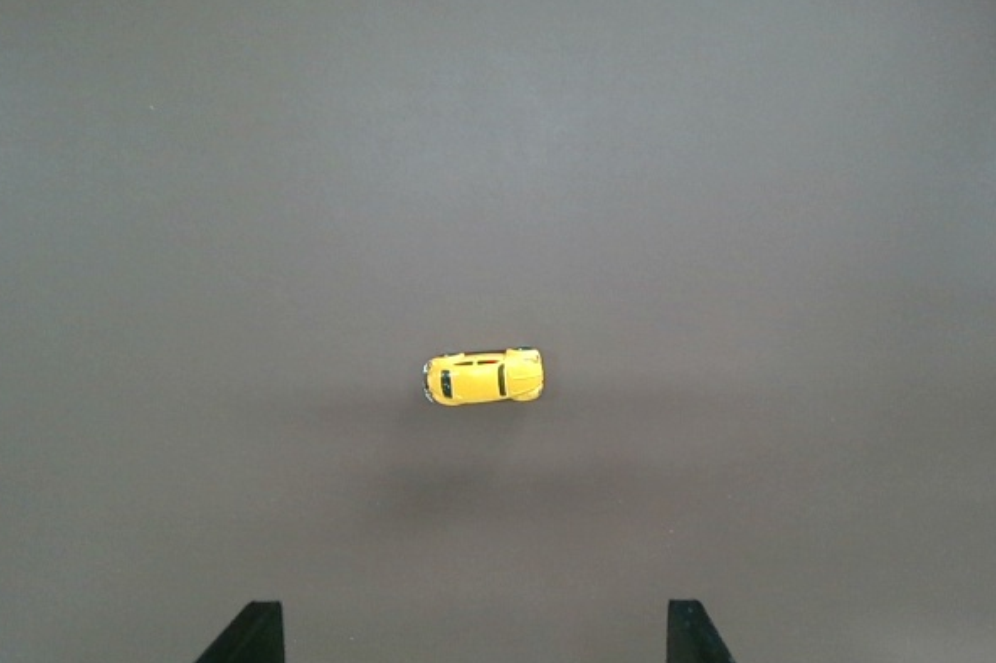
[request] Work out how far the yellow beetle car is from the camera's viewpoint.
[reply] roughly 58.1 cm
[request] Is the yellow beetle car leftward or rightward of the gripper?
[reply] left
[request] How far should the fingers shift up or down, in the wrist frame, to be in line with the yellow beetle car?
[reply] up: 1.3 cm
